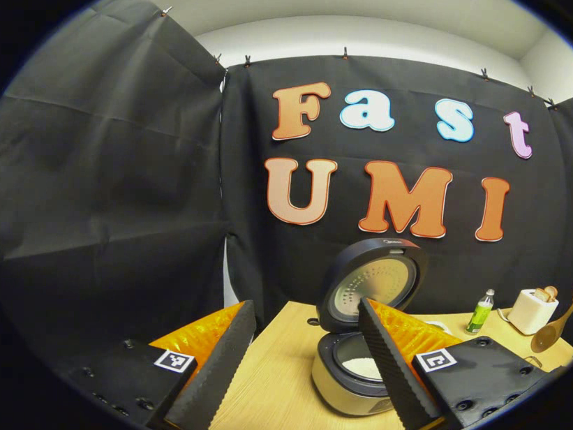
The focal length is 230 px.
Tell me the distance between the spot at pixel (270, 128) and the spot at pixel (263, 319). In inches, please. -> The distance is about 47.1 inches.
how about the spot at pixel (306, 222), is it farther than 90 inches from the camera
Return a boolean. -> false
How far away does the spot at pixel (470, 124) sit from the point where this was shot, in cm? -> 67.6 centimeters or so.
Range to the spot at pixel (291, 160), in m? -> 0.971 meters or so.
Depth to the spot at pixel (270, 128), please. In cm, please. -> About 100.0 centimeters from the camera.
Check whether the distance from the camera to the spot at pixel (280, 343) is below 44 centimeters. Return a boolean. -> false
